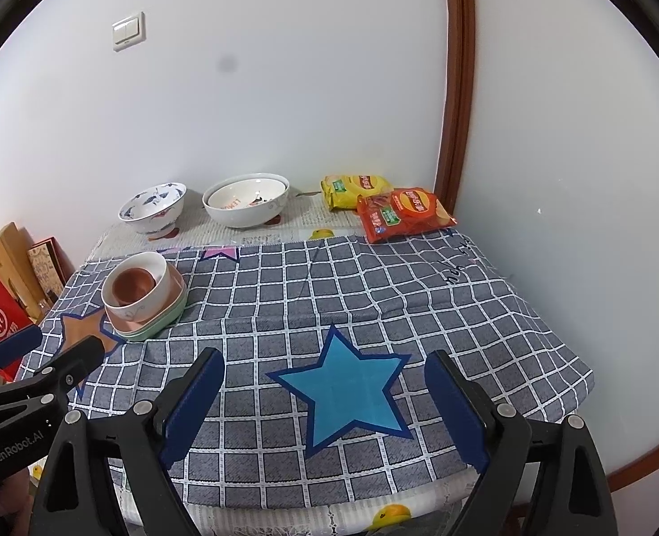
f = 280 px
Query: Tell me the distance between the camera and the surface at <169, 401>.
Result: 71 mm
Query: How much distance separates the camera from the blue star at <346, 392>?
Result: 295 mm
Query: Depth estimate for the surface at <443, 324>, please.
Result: 368 mm
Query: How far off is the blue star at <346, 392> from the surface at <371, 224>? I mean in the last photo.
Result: 315 mm
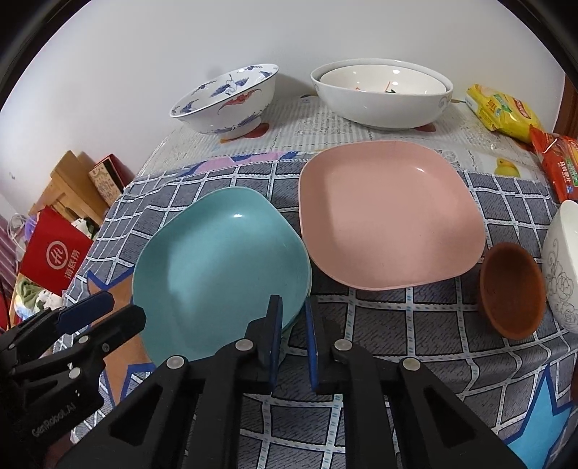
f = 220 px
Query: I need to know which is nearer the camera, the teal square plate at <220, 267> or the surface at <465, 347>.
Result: the surface at <465, 347>
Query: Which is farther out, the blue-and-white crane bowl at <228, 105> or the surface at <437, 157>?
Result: the blue-and-white crane bowl at <228, 105>
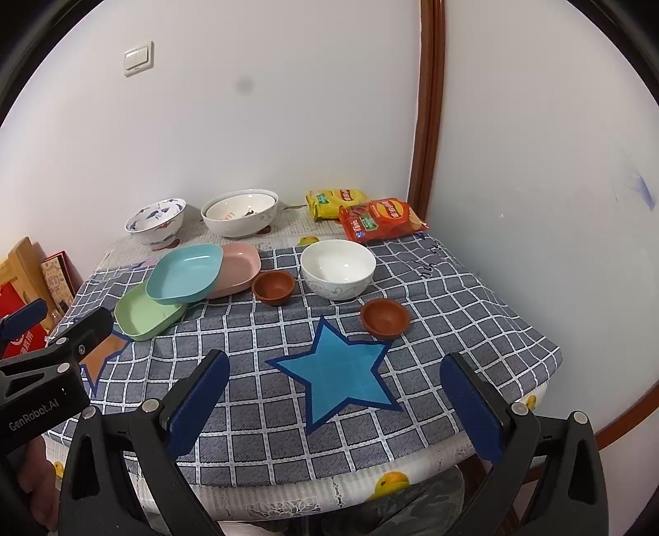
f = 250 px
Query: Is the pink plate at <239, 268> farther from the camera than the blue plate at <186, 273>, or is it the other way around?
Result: the pink plate
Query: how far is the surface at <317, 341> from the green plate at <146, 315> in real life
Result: 312 mm
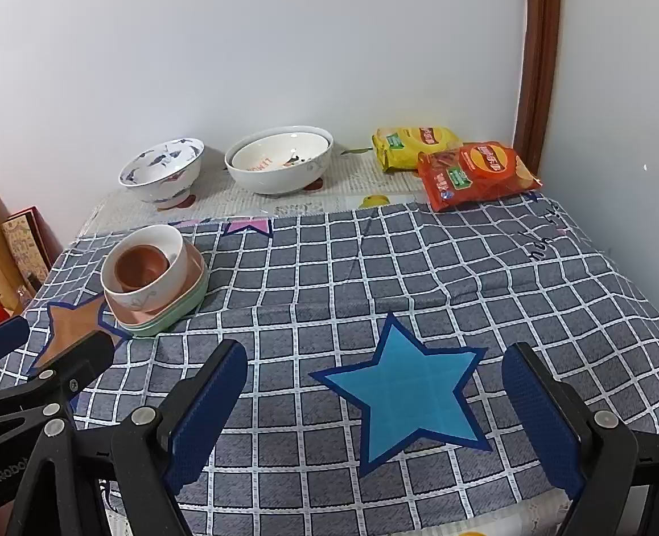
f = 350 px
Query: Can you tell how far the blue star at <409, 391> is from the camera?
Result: 311 mm
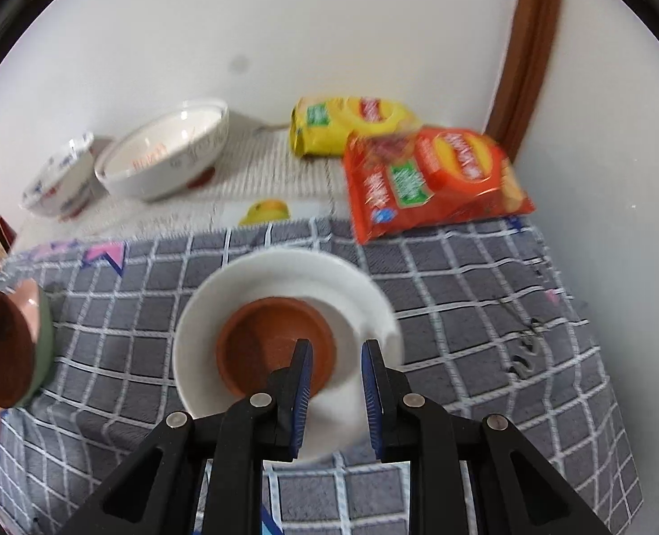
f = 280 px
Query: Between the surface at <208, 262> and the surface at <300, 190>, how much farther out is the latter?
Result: 60 mm
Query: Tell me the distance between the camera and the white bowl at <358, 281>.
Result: 158 mm
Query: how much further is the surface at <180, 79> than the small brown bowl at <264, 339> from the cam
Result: 139 mm
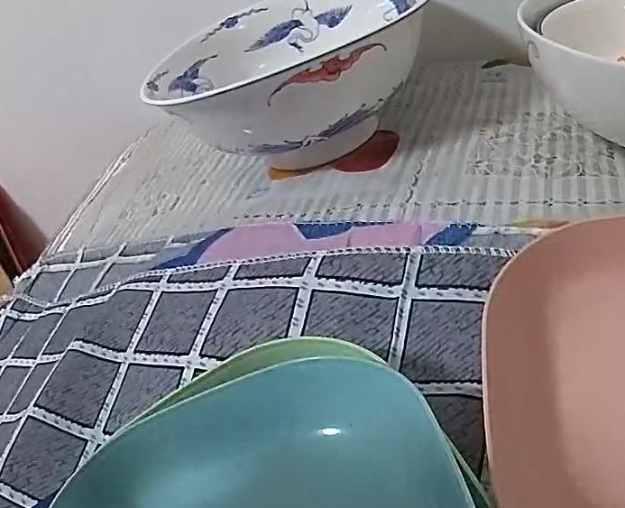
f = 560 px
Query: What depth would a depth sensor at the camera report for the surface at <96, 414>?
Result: 234 mm
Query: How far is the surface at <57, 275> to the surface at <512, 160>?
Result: 299 mm
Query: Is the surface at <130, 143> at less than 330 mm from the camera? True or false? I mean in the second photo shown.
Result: false
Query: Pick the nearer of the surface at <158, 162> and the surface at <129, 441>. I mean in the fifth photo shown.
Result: the surface at <129, 441>
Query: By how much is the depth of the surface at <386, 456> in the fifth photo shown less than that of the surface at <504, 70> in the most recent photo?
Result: 297 mm
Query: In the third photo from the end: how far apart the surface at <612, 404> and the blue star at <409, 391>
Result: 213 mm
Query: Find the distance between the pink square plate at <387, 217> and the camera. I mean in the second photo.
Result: 169 mm
